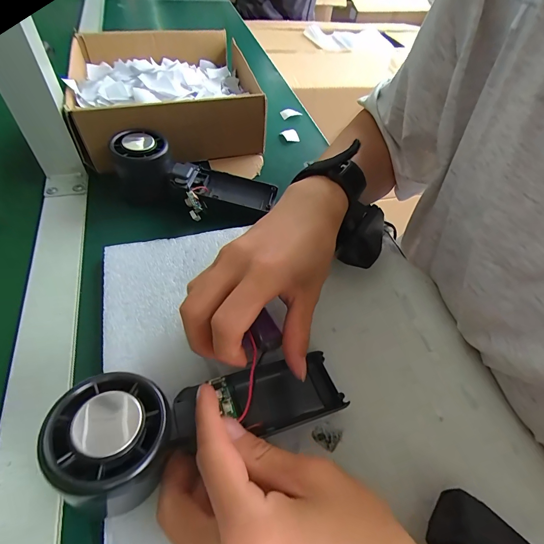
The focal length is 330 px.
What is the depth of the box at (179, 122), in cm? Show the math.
Endpoints: (65, 103), (266, 103)
Real span ≈ 25.4 cm
Span in the image = 266 - 65 = 201 px
Depth = focal length × real span / span in the image = 330 × 25.4 / 201 = 41.7 cm
